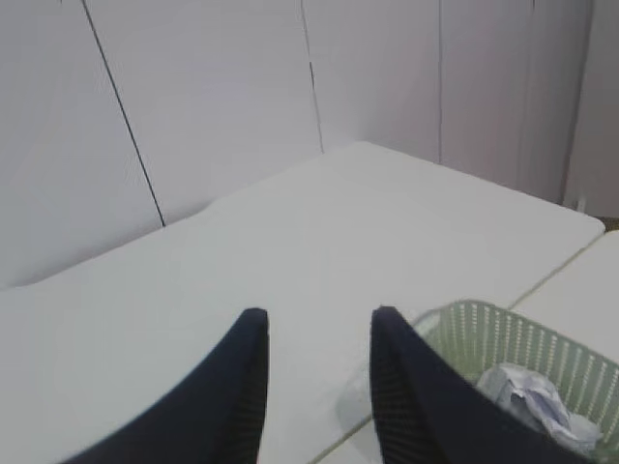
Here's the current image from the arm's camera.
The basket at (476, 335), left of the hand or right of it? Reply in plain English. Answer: The side of the gripper that the basket at (476, 335) is on is the right.
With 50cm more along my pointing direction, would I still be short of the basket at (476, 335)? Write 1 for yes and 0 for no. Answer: 0
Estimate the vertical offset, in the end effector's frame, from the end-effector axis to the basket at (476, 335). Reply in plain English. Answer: For the arm to point straight at the basket at (476, 335), its up/down shift in the gripper frame is 23.1cm down.
